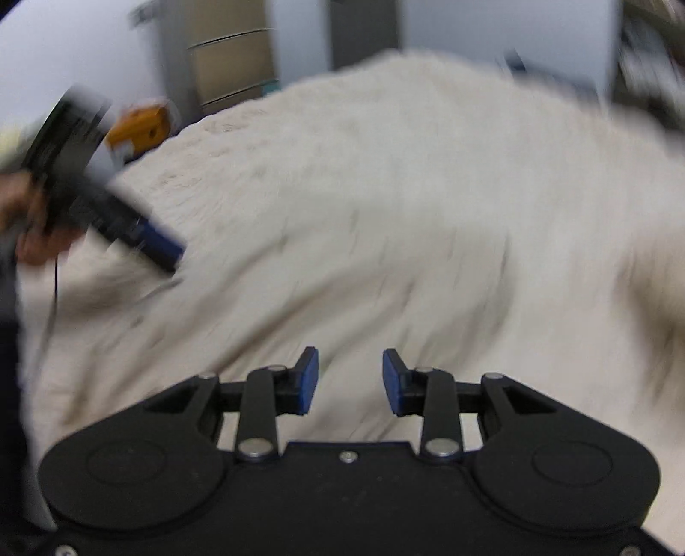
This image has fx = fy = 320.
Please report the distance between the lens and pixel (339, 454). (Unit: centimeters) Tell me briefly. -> Relative to the camera, pixel (339, 454) sits at a depth of 5.7 cm.
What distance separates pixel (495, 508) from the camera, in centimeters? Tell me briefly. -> In camera coordinates, pixel (495, 508) has a depth of 4.0 cm.
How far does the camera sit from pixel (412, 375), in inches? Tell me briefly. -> Pixel (412, 375) has a depth from the camera of 4.1 in.
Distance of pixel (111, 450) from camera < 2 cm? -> nope
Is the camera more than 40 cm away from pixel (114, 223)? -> nope
